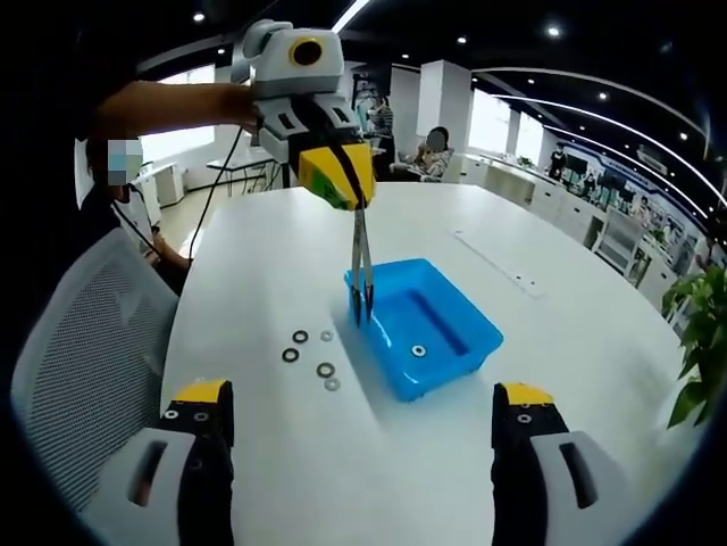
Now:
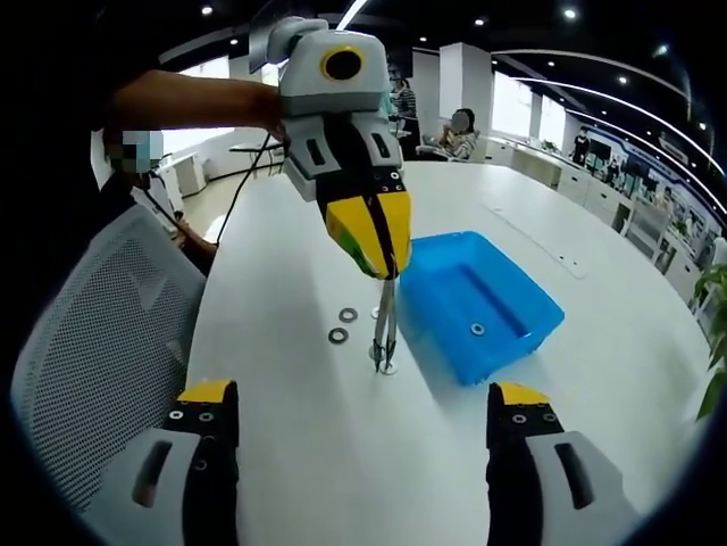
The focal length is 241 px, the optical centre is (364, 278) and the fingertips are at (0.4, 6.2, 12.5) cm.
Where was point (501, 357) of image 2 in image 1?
[438, 377]
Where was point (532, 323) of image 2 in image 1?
[473, 345]
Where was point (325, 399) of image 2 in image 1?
[277, 414]
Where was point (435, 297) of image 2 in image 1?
[382, 321]
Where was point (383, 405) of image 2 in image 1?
[328, 420]
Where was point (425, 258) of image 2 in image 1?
[377, 285]
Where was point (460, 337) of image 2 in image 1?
[401, 358]
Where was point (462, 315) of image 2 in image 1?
[406, 338]
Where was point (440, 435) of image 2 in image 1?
[378, 446]
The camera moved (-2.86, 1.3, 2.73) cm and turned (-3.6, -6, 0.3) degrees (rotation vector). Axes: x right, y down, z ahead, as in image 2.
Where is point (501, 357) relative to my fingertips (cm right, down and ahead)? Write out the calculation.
In image 1: (438, 377)
Lens distortion: too large to triangulate
Depth ≈ 14.9 cm
Right of the camera ≈ 10.0 cm
Down from the camera ≈ 5.8 cm
From the fingertips = (right, down, depth) - fingertips = (10.0, 5.8, 14.9) - (0.4, 6.2, 12.5) = (9.6, -0.4, 2.4) cm
Between the fingers? no
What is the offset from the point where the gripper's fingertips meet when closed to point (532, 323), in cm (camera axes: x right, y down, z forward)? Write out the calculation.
In image 1: (473, 345)
Lens distortion: too large to triangulate
Depth ≈ 21.2 cm
Right of the camera ≈ 18.2 cm
Down from the camera ≈ 4.9 cm
From the fingertips = (right, down, depth) - fingertips = (18.2, 4.9, 21.2) - (0.4, 6.2, 12.5) = (17.8, -1.3, 8.7) cm
Between the fingers? no
